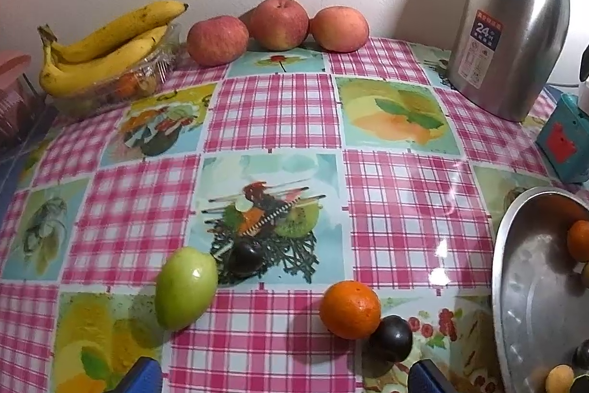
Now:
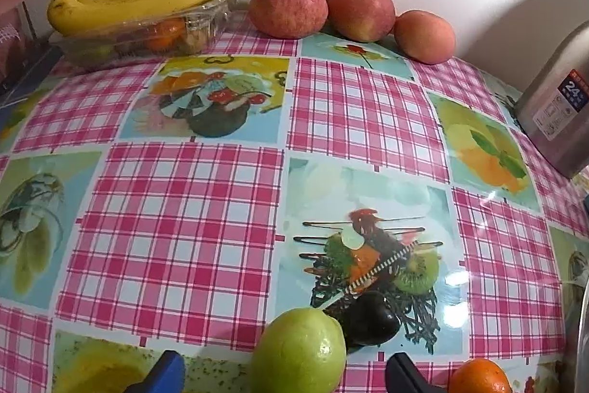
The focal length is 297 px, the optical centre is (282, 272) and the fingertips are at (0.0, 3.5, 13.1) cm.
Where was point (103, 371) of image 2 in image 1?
[85, 312]
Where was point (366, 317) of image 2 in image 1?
[234, 252]
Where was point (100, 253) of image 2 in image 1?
[88, 241]
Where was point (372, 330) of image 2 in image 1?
[239, 261]
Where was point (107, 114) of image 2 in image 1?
[92, 151]
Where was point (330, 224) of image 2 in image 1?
[228, 197]
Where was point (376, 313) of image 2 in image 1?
[240, 249]
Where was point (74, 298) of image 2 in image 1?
[72, 270]
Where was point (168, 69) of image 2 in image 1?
[131, 111]
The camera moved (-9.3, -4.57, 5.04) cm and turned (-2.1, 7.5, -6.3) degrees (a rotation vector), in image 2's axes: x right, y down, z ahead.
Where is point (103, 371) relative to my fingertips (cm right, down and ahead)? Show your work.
Match in image 1: (85, 312)
Lens distortion: too large to triangulate
Depth: about 13.0 cm
Right of the camera: about -9.5 cm
Down from the camera: about 5.2 cm
From the fingertips = (right, down, depth) - fingertips = (-9.5, 5.2, 13.0) - (0.0, 3.5, 13.1) = (-9.5, 1.7, -0.1) cm
Would the fingertips close on that exact spot? no
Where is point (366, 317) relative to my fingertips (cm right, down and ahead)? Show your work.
Match in image 1: (234, 252)
Lens distortion: small
Corrected for the turn = (234, 252) rotated by (2.1, -7.5, 6.3) degrees = (196, 233)
Parallax in x = 196 - 366 = -170 px
Pixels from centre = 196 - 282 = -86 px
Depth = (focal length * move right - pixels from centre * move ahead) / parallax = (297 * (-9.3) - (-86) * 5.04) / (-170) = (-2762.1 - (-433.44)) / (-170) = -2328.66 / (-170) = 13.7 cm
Right of the camera: about 4.0 cm
Down from the camera: about 2.2 cm
From the fingertips = (right, down, depth) - fingertips = (4.0, 2.2, 13.7) - (0.0, 3.5, 13.1) = (4.0, -1.3, 0.6) cm
Would the fingertips close on that exact spot? maybe
